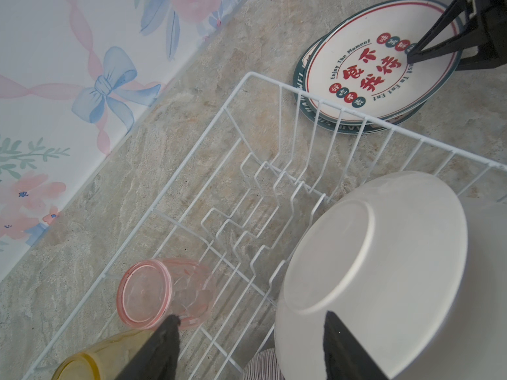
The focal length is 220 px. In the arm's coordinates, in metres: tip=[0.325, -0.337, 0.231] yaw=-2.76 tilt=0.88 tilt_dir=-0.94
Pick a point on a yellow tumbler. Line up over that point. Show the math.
Yellow tumbler: at (90, 369)
Going straight down, the gripper lands at: (280, 309)
Gap right in the image ≈ -0.186 m
Gap up in the image ≈ -0.050 m
Image right, in the arm's axes = (cos(yaw), sin(yaw)) = (cos(-2.76), sin(-2.76)) = (-0.928, -0.372)
Image up, in the arm's axes = (-sin(yaw), cos(yaw)) = (0.372, -0.928)
Move = gap right × image right + gap up × image up = -0.186 × (-0.928, -0.372) + (-0.050) × (0.372, -0.928) = (0.154, 0.116) m
Target = tip + move = (0.325, -0.337) + (0.154, 0.116) = (0.479, -0.221) m
Length of the move = √(0.154² + 0.116²) = 0.193 m
Lined up before moving (within 0.02 m)? 0.193 ≥ 0.02, so no
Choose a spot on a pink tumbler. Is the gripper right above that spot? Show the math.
Pink tumbler: at (161, 294)
Going straight down, the gripper lands at: (280, 309)
Gap right in the image ≈ -0.115 m
Gap up in the image ≈ 0.013 m
Image right, in the arm's axes = (cos(yaw), sin(yaw)) = (cos(-2.76), sin(-2.76)) = (-0.928, -0.372)
Image up, in the arm's axes = (-sin(yaw), cos(yaw)) = (0.372, -0.928)
Move = gap right × image right + gap up × image up = -0.115 × (-0.928, -0.372) + 0.013 × (0.372, -0.928) = (0.112, 0.031) m
Target = tip + move = (0.325, -0.337) + (0.112, 0.031) = (0.437, -0.306) m
Length of the move = √(0.112² + 0.031²) = 0.116 m
Lined up (within 0.02 m)? 0.116 ≥ 0.02, so no
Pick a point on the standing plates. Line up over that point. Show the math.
Standing plates: at (378, 253)
Going straight down, the gripper lands at: (280, 309)
Gap right in the image ≈ 0.074 m
Gap up in the image ≈ 0.035 m
Image right, in the arm's axes = (cos(yaw), sin(yaw)) = (cos(-2.76), sin(-2.76)) = (-0.928, -0.372)
Image up, in the arm's axes = (-sin(yaw), cos(yaw)) = (0.372, -0.928)
Move = gap right × image right + gap up × image up = 0.074 × (-0.928, -0.372) + 0.035 × (0.372, -0.928) = (-0.056, -0.060) m
Target = tip + move = (0.325, -0.337) + (-0.056, -0.060) = (0.269, -0.397) m
Length of the move = √((-0.056)² + (-0.060)²) = 0.082 m
Lined up before moving (within 0.02 m)? 0.082 ≥ 0.02, so no
